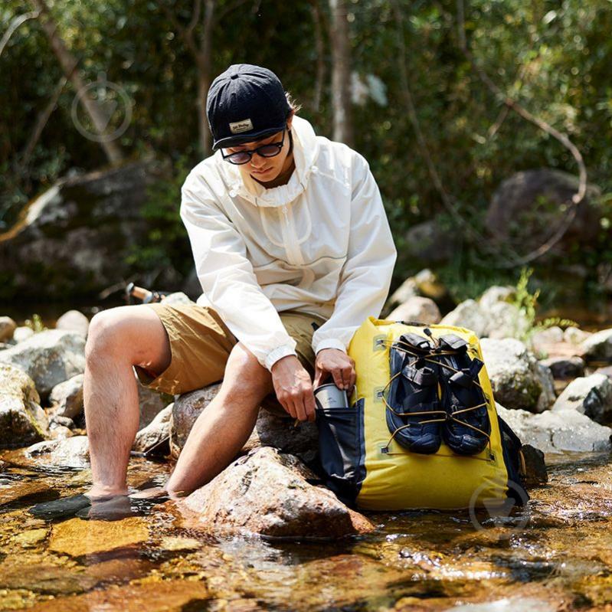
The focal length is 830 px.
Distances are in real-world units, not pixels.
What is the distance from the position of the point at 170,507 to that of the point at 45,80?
9.69 meters

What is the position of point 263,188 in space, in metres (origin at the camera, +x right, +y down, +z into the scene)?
(-0.17, -0.47, 3.30)

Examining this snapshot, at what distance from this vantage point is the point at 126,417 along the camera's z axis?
10.5ft

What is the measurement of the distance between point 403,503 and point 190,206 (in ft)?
4.79

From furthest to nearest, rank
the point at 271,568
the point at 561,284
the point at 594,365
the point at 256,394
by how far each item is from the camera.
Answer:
the point at 561,284, the point at 594,365, the point at 256,394, the point at 271,568

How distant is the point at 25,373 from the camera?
460 cm

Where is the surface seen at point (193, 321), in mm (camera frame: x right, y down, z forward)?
(-457, 62, 3369)

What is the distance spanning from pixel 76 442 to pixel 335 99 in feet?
17.6

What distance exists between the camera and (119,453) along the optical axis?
3.19 metres

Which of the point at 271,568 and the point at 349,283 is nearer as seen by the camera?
the point at 271,568

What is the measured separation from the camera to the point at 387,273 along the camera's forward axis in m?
3.36

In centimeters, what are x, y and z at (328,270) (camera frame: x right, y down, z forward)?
(9, -15, 343)

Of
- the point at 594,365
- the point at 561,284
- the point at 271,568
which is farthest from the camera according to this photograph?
the point at 561,284

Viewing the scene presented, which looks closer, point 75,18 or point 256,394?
point 256,394

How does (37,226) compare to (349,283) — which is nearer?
(349,283)

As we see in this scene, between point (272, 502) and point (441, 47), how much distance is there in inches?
360

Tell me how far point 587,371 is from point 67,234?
6623mm

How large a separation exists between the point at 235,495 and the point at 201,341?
0.81m

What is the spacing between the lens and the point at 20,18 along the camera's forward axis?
9.93m

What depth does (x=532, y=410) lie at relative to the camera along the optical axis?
4.61 meters

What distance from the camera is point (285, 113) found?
122 inches

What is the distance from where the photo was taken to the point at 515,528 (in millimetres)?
2744

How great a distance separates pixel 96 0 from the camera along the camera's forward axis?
402 inches
